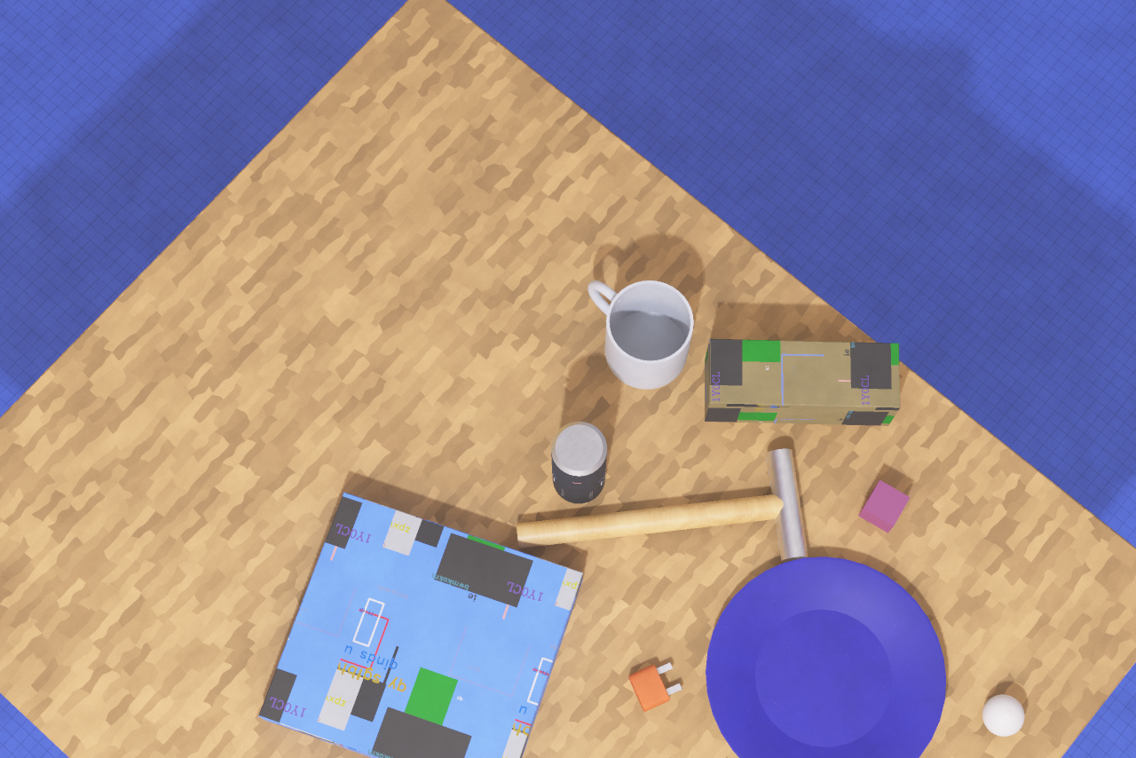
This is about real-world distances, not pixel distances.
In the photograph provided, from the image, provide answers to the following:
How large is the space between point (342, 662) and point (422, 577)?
0.112 meters

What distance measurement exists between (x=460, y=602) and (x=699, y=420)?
0.310m

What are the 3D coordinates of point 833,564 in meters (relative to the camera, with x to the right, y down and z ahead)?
(0.262, 0.184, 1.828)

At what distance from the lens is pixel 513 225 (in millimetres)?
1947

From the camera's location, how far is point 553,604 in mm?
1794

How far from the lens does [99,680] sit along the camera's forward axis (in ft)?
5.968

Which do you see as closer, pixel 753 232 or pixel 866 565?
pixel 866 565

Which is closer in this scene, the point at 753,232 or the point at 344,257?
the point at 344,257

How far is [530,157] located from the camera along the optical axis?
1.968m

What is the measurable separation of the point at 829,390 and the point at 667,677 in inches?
12.73

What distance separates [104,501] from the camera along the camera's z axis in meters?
1.868

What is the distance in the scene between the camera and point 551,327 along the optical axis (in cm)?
191.6

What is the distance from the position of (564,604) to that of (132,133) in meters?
1.406

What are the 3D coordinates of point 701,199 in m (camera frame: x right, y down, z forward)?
(0.205, -0.276, 2.841)

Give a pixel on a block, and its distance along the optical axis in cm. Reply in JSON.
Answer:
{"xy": [884, 506], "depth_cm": 182.9}

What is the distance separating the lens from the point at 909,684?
5.924ft

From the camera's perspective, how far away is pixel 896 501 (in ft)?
6.005

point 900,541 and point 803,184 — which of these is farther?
point 803,184
